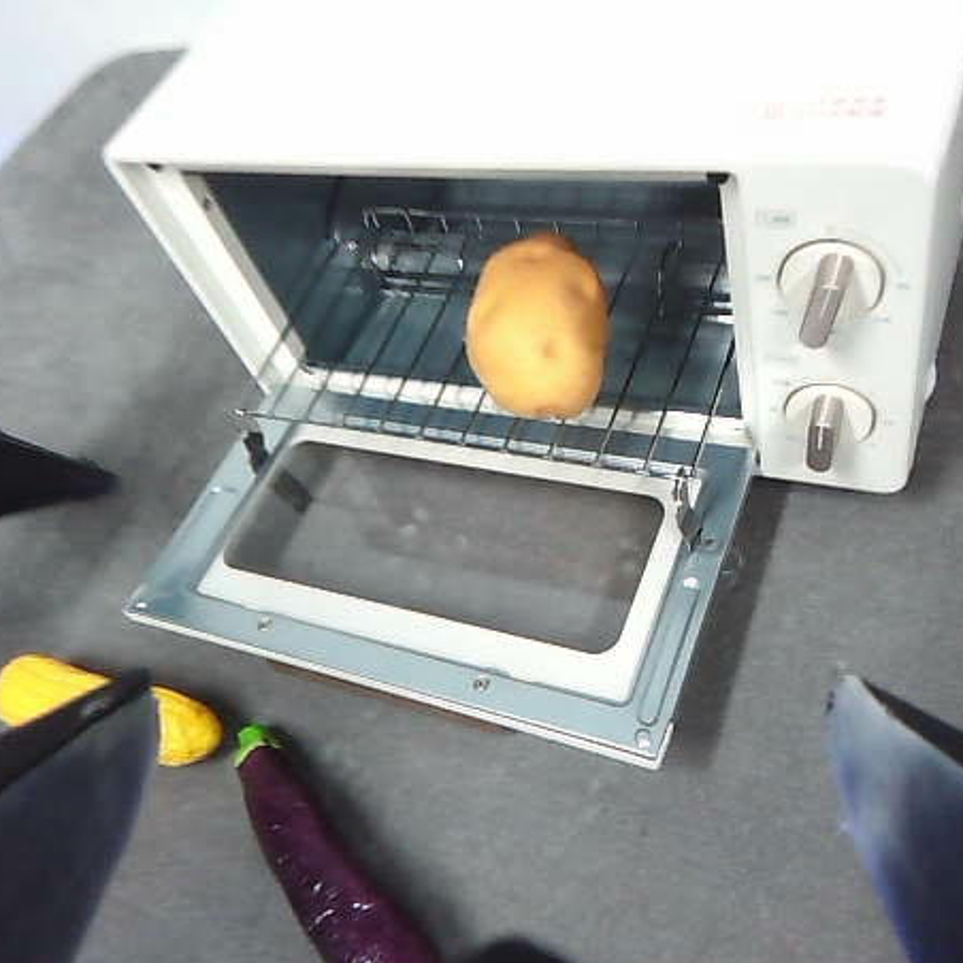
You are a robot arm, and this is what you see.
Any idea how wide the tan potato is? In millimeters, please. A rough figure will do.

About 62 mm.

The yellow corn cob or the purple eggplant, farther from camera?

The yellow corn cob.

Tell me: the oven rack or the tan potato, which is nearer the camera?

The tan potato.

